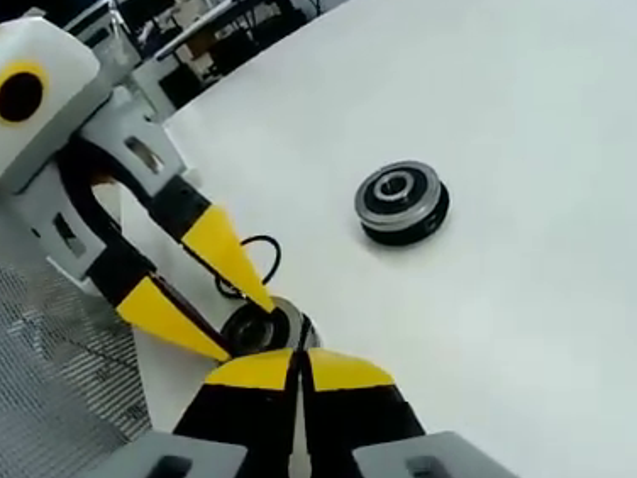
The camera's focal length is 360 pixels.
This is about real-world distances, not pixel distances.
The distance separating the spot at (366,283) and the spot at (485,177) is roughly 8 centimeters.
Looking through the camera, the spot at (38,216) is about 13 centimeters away.
The real-world distance between the spot at (251,166) and the spot at (420,373) is approximately 22 centimeters.
The direct distance between the spot at (451,382) and the spot at (38,216) works out to 19 centimeters.
The spot at (485,177) has a depth from the camera of 16 centimeters.
The camera's distance to the spot at (366,283) comes out to 16 centimeters.
